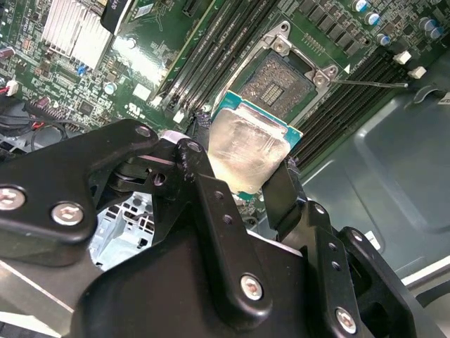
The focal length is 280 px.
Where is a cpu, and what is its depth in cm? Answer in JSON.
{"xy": [249, 151], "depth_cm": 14.3}
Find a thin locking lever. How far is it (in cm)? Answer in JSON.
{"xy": [369, 84], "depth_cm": 24.0}
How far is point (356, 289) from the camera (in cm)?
10.1
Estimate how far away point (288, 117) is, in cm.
26.1
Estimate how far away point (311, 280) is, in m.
0.080
